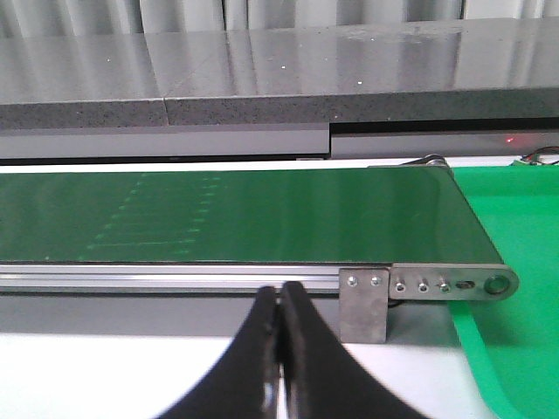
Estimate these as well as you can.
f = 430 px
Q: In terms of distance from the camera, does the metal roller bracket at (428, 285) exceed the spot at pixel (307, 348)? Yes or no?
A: Yes.
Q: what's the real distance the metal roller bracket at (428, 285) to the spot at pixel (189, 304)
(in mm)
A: 197 millimeters.
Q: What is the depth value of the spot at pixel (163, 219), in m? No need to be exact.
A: 0.35 meters.
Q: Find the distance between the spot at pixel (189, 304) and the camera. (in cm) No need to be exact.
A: 37 centimeters.
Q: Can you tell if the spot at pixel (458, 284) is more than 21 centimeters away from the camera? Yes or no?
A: Yes.
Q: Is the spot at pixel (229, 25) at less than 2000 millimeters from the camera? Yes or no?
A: Yes.
